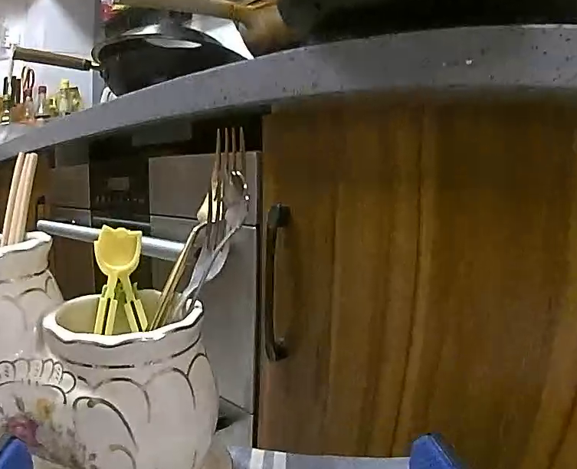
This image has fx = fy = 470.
* **depth of the surface at (203, 13):** 652 millimetres
* **line length the surface at (20, 257) to the surface at (203, 13):** 567 millimetres
* **Euclidean the surface at (475, 131)–the surface at (436, 425):** 228 millimetres
* **the surface at (373, 109) compared to the surface at (475, 131), nearer:** the surface at (475, 131)
* **the surface at (20, 257) depth:** 202 millimetres
* **the surface at (436, 425) depth:** 347 millimetres
* **farther target (the surface at (356, 32), the surface at (175, 313)):** the surface at (356, 32)
